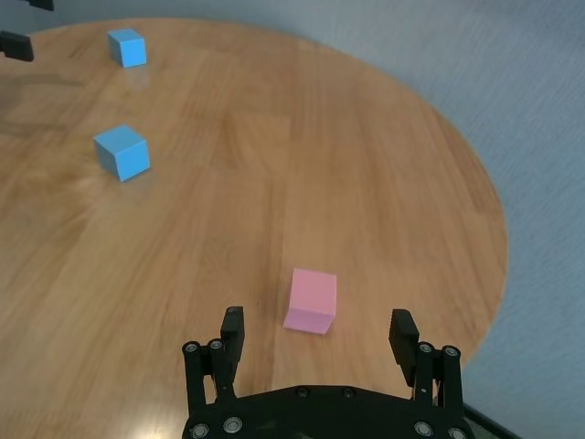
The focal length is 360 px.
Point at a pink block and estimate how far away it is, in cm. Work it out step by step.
Position in the image: (313, 290)
Endpoints: (307, 331), (317, 272)
Apparent size = √((317 - 307)² + (331 - 272)²) = 60 px
Physical size ≈ 4.1 cm
Depth = focal length × physical size / apparent size = 360 × 4.1 / 60 = 24.6 cm
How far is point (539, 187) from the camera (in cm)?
54.0
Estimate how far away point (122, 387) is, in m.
0.21
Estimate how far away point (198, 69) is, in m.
0.46
